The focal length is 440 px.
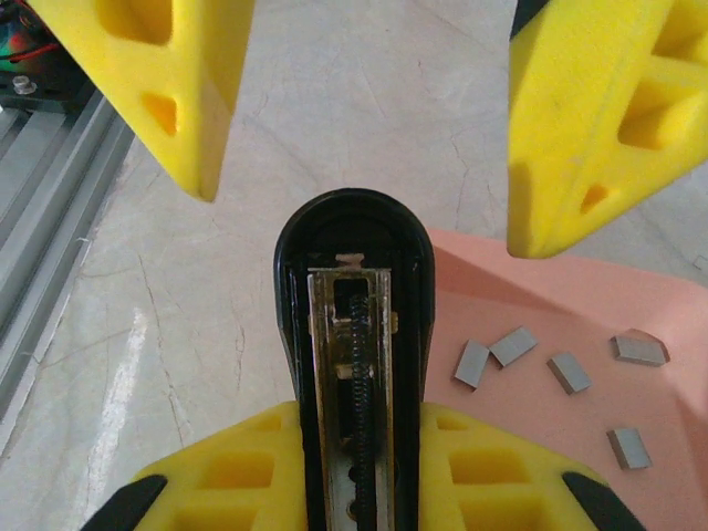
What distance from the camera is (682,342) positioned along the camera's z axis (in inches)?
9.11

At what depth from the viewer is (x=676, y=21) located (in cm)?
6.4

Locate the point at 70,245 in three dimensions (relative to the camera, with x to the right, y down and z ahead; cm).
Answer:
(-15.7, -1.2, 24.2)

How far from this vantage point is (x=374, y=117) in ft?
1.105

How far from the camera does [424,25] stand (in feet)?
1.407

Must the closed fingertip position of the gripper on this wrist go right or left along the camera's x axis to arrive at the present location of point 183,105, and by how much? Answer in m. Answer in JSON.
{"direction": "left", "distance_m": 0.027}

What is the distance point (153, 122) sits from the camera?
0.220ft

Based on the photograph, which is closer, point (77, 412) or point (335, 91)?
point (77, 412)

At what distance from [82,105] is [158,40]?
0.294 meters

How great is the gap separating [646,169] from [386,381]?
0.181 feet

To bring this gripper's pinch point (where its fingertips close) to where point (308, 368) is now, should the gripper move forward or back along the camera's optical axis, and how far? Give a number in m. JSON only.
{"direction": "back", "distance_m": 0.019}

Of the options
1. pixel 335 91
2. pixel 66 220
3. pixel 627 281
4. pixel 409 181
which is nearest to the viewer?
pixel 627 281

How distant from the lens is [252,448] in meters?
0.072

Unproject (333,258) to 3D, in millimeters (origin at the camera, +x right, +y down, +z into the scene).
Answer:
(-3, -1, 71)

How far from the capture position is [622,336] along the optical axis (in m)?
0.241

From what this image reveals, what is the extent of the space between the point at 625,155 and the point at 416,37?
0.400 meters

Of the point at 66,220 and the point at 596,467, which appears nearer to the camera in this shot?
the point at 596,467

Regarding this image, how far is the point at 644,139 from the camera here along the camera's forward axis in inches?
2.88

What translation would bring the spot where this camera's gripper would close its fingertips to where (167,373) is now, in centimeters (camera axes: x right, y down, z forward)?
(-8.8, 1.6, 11.5)

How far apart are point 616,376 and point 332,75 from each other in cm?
30.0

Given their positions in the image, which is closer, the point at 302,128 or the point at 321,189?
the point at 321,189

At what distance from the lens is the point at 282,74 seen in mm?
356

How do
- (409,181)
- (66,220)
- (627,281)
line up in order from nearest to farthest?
1. (627,281)
2. (66,220)
3. (409,181)

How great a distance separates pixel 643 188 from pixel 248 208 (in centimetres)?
22.9

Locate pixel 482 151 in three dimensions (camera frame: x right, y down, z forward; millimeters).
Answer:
(101, -88, 327)

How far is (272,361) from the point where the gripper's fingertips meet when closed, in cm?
13.1

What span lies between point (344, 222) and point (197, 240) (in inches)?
7.88
